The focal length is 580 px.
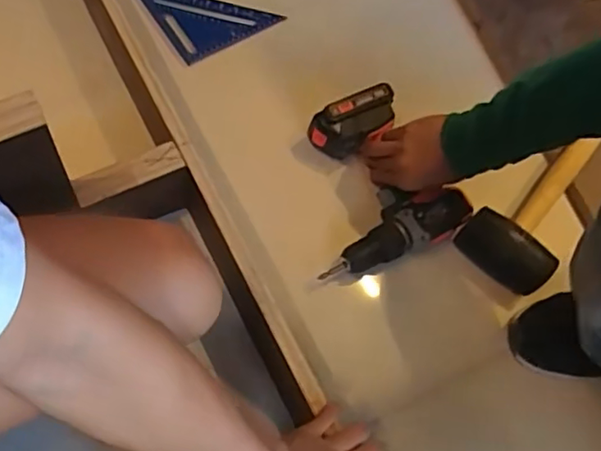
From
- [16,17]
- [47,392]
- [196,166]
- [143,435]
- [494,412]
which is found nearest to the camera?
[47,392]

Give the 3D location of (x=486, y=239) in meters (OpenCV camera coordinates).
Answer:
(0.231, 0.020, 0.787)

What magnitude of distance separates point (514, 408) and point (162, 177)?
519mm

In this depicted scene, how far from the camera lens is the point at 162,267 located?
446mm

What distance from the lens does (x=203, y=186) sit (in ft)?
2.233

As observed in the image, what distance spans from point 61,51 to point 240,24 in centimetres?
27.7

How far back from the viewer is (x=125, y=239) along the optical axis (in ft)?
1.471

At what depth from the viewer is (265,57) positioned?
89.3 cm

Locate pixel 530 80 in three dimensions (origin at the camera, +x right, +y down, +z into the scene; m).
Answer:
(0.222, -0.142, 0.629)

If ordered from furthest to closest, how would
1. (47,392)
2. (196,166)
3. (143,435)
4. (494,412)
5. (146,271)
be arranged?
(494,412) → (196,166) → (146,271) → (143,435) → (47,392)

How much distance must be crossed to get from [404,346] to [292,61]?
1.450 ft

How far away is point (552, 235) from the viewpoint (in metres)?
0.865

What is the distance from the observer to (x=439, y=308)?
2.627 ft

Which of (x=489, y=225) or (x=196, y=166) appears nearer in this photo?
(x=196, y=166)

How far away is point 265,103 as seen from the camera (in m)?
0.880

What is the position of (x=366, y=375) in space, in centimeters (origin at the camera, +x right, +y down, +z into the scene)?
(8.2, 19.6, 77.2)

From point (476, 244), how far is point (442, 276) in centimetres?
5.9

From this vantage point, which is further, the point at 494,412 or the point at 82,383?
the point at 494,412

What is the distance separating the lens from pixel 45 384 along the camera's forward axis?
0.999 feet

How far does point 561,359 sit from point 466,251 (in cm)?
17.1

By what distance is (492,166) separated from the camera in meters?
0.704

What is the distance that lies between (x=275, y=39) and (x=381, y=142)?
0.259 m

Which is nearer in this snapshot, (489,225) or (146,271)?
(146,271)
